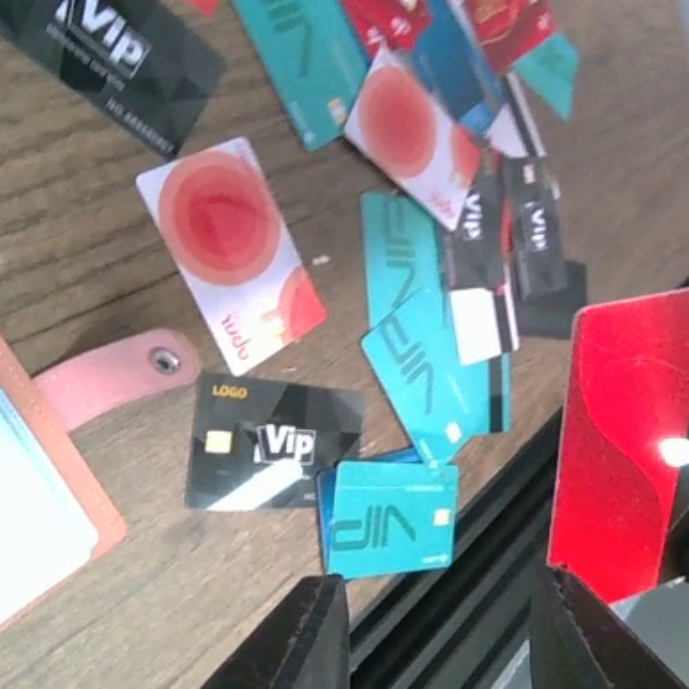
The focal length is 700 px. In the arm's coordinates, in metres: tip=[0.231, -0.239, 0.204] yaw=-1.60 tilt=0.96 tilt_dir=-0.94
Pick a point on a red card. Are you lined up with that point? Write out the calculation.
Red card: pixel (510, 17)
Where the gripper would land if lowered vertically: (9, 511)
Error right in the picture ≈ 0.260 m
Error up in the picture ≈ 0.274 m
Picture right, in the arm's axes = (cos(yaw), sin(yaw)) = (cos(-1.60), sin(-1.60)) = (-0.029, -1.000)
Picture up, in the arm's axes = (-sin(yaw), cos(yaw)) = (1.000, -0.029)
Move = error right * picture right + error up * picture up = 0.260 * (-0.029, -1.000) + 0.274 * (1.000, -0.029) = (0.266, -0.268) m
Goal = tip + move = (0.231, -0.239) + (0.266, -0.268) = (0.497, -0.507) m
Distance to move = sqrt(0.266^2 + (-0.268)^2) = 0.378 m
Lined up (within 0.02 m)? 0.378 >= 0.02, so no
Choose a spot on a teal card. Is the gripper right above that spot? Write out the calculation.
Teal card: pixel (305, 38)
Where the gripper would land if lowered vertically: (9, 511)
Error right in the picture ≈ 0.109 m
Error up in the picture ≈ 0.198 m
Picture right, in the arm's axes = (cos(yaw), sin(yaw)) = (cos(-1.60), sin(-1.60)) = (-0.029, -1.000)
Picture up, in the arm's axes = (-sin(yaw), cos(yaw)) = (1.000, -0.029)
Move = error right * picture right + error up * picture up = 0.109 * (-0.029, -1.000) + 0.198 * (1.000, -0.029) = (0.195, -0.115) m
Goal = tip + move = (0.231, -0.239) + (0.195, -0.115) = (0.426, -0.354) m
Distance to move = sqrt(0.195^2 + (-0.115)^2) = 0.226 m
Lined up (within 0.02 m)? 0.226 >= 0.02, so no
